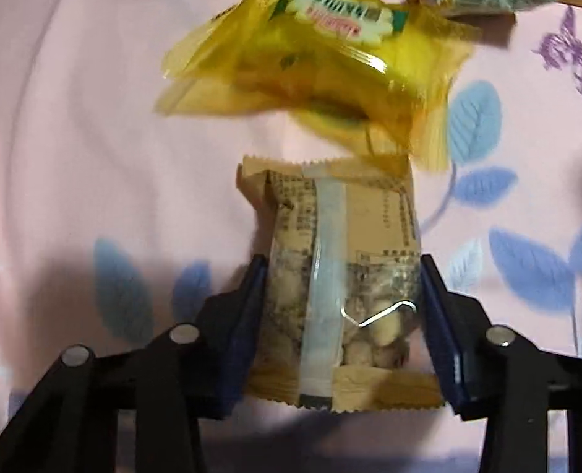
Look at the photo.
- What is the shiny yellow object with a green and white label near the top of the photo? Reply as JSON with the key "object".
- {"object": "wrapped packet"}
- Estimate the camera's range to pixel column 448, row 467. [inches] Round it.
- About 5 inches
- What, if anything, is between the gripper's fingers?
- A tan packet with a clear window showing pale, nut-like pieces is between the fingers.
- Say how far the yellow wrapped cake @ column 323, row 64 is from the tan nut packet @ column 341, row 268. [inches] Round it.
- About 3 inches
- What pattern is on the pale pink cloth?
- The cloth has a pattern of blue leaves with a bit of purple floral print.
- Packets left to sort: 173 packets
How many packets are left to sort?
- 173 packets
